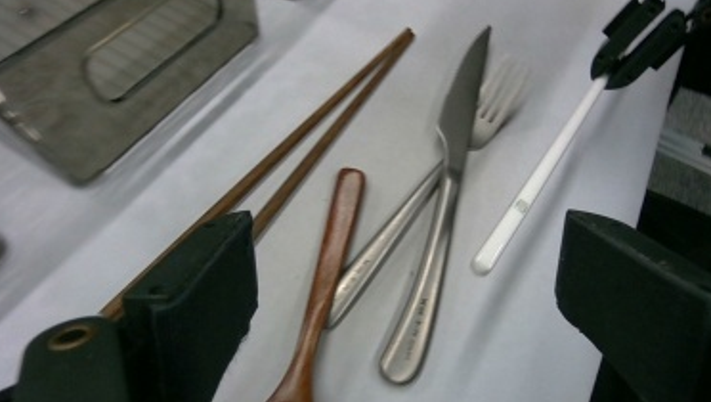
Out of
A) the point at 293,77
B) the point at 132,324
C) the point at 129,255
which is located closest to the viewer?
the point at 132,324

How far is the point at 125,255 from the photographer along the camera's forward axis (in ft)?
0.66

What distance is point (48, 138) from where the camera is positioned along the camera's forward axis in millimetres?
185

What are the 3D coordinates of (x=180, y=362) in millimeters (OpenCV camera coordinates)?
(-28, 26, 67)

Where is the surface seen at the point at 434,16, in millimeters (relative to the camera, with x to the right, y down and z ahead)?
(59, -136, 305)

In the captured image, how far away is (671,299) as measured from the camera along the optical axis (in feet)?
0.21

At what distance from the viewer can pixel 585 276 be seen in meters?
0.09

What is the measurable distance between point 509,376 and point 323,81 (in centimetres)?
19.7

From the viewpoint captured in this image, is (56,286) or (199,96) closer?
(56,286)

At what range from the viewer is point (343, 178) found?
221 millimetres

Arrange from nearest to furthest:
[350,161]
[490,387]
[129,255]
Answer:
1. [490,387]
2. [129,255]
3. [350,161]

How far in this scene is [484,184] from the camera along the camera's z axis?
0.23 metres

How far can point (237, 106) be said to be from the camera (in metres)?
0.25

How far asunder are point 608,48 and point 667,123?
1.25 meters

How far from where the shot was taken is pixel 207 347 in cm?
7.5

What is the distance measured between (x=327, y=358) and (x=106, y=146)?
152 mm

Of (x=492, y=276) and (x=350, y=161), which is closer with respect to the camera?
(x=492, y=276)

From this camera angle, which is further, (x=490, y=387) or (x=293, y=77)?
(x=293, y=77)

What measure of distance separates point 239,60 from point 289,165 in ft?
0.29

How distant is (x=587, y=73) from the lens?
0.938ft

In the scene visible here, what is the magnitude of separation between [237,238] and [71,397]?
0.04 metres

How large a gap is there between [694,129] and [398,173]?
4.410ft

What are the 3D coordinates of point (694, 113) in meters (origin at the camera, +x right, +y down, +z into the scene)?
(1.014, -0.260, 1.185)
